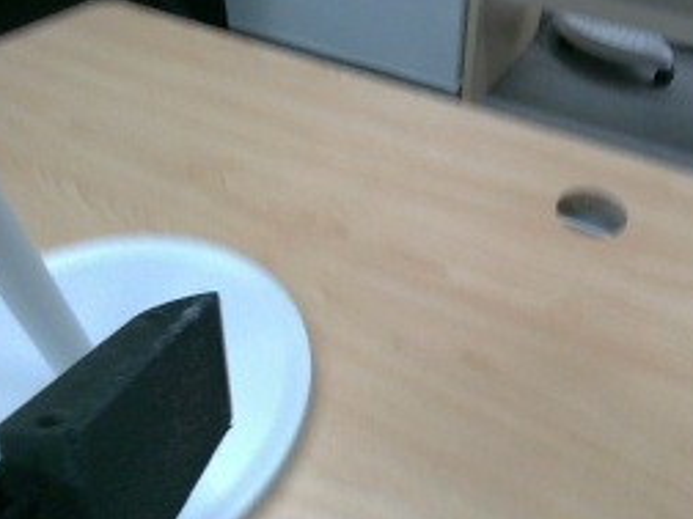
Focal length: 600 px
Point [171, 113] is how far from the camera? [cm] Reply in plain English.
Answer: Around 49.7 centimetres.
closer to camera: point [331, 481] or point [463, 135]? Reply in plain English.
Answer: Point [331, 481], it seems.
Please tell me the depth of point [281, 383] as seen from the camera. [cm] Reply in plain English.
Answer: 29.2 centimetres, roughly.
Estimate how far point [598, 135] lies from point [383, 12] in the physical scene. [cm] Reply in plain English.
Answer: ~65.1 centimetres
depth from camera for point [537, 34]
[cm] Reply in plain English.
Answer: About 198.9 centimetres.
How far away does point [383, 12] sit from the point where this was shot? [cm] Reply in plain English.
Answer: I'd say 155.5 centimetres.
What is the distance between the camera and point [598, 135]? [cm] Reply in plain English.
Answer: About 154.3 centimetres from the camera.
